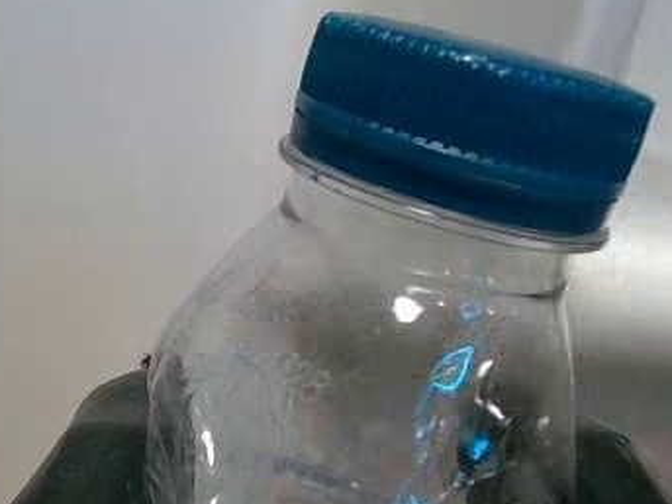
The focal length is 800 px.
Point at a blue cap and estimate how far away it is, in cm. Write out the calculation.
Pixel: (471, 114)
Edge pixels: (301, 79), (629, 173)
Size in the image = √((629 − 301)² + (173 − 79)²) = 341 px
Real size ≈ 2.9 cm
Distance from the camera = focal length × real size / size in the image = 800 × 2.9 / 341 = 6.8 cm
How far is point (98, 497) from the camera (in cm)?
6.9
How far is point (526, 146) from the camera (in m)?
0.063
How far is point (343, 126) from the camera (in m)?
0.069
